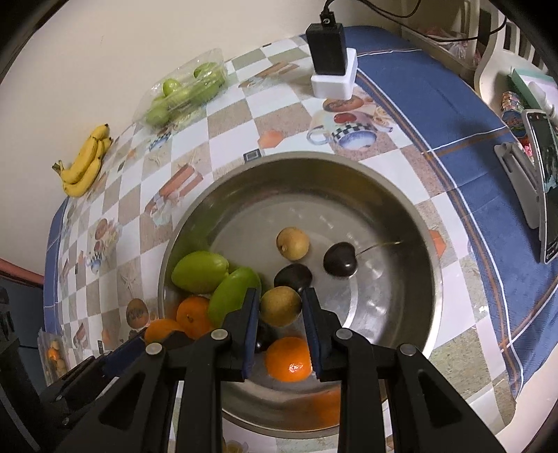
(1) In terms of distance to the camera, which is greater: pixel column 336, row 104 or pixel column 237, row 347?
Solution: That would be pixel column 336, row 104.
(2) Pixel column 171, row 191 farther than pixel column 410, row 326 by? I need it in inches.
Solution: Pixel column 171, row 191 sits 5 in further back.
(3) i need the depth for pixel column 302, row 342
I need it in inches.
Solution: Roughly 6 in.
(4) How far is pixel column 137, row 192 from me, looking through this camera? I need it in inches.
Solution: 11 in.
